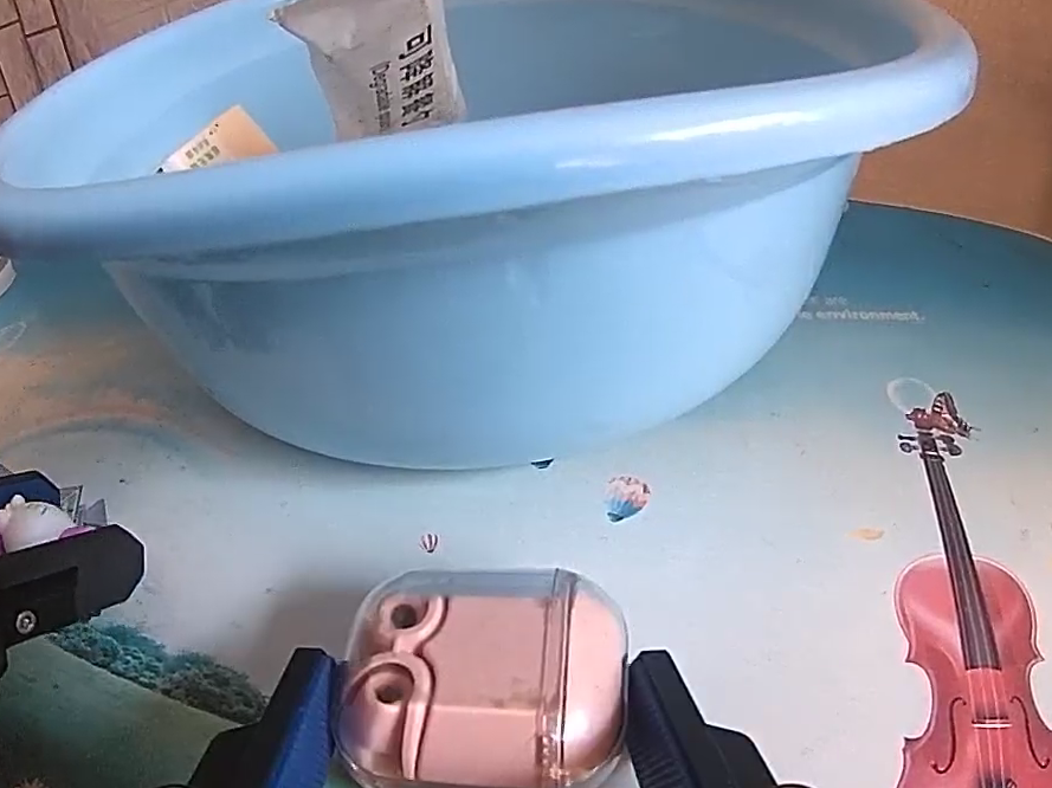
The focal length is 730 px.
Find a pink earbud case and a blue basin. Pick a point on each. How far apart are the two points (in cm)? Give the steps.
Pink earbud case: pixel (482, 686), depth ≈ 10.6 cm
Blue basin: pixel (541, 275), depth ≈ 10.6 cm
Difference across the image ≈ 6.3 cm
Depth difference = 10.6 - 10.6 = 0.0 cm
Straight-line distance = sqrt(difference across the image^2 + depth difference^2) = sqrt(6.3^2 + 0.0^2) = 6.3 cm
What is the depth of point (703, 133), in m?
0.073
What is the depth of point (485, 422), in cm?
14.4
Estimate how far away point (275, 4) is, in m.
0.231
